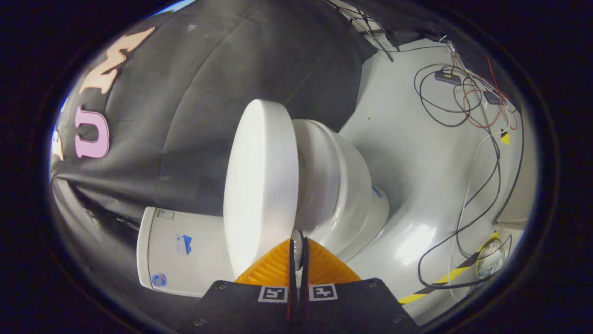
Q: How far away from the viewer does the tank at <182, 250> sit? Answer in cm.
A: 33.0 centimeters.
Q: distance from camera to the black cloth wall at <197, 105>? Answer in cm.
A: 51.0 centimeters.
Q: At what distance from the camera does the point at <277, 282> appear? Answer in cm.
A: 7.3 centimeters.
Q: Which sits in front relative to the camera, the point at <337, 67> or the point at <169, 111>?
A: The point at <169, 111>.
Q: Which is the closer of the two, the pale grey floor at <415, 156> or the point at <173, 155>?
A: The pale grey floor at <415, 156>.
Q: Identify whichever of the point at <432, 154> and the point at <178, 233> lies farther from the camera.
A: The point at <432, 154>.
Q: At what distance from the camera does the point at <243, 288> appear? Answer in cm.
A: 5.9 centimeters.
